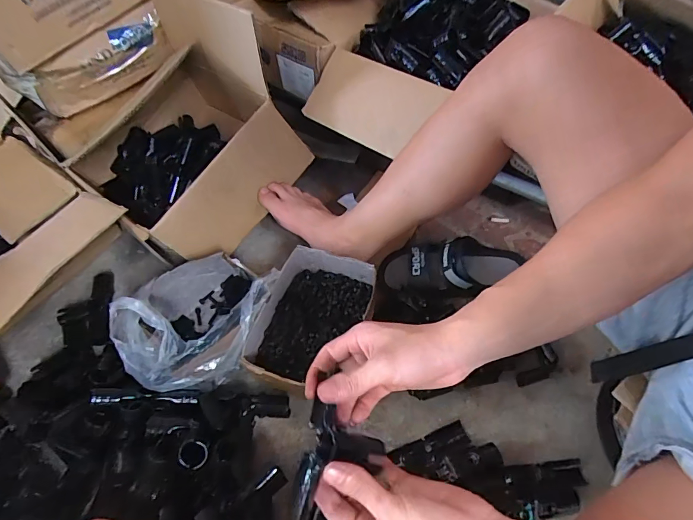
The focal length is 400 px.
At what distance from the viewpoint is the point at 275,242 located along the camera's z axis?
0.790 meters

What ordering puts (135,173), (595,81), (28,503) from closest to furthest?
1. (595,81)
2. (28,503)
3. (135,173)

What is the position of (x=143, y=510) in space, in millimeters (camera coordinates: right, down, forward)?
(-246, 305, 489)

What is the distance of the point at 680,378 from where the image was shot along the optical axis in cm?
38.3

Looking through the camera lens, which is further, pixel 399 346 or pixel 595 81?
pixel 595 81

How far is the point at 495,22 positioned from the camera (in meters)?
0.669

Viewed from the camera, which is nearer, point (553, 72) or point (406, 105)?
point (553, 72)

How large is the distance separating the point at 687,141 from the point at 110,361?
0.755 m

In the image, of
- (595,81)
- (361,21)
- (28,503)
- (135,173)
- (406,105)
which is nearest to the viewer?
(595,81)

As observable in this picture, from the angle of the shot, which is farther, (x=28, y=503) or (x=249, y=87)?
(x=249, y=87)

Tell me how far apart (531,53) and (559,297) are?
24.4 cm

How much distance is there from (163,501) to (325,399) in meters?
0.322

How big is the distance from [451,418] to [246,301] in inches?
13.37

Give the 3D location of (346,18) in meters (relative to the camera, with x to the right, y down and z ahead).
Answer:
(0.000, -0.496, 0.827)

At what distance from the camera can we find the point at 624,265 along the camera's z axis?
325 mm

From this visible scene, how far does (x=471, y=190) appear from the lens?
0.519 metres

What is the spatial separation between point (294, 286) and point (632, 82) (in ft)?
1.674

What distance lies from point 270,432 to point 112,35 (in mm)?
779

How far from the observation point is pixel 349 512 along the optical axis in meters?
0.343

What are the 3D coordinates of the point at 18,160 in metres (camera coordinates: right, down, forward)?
(-0.658, -0.199, 0.809)

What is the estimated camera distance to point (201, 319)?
711 mm

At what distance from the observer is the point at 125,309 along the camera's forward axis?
596 millimetres

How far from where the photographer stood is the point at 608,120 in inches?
15.48
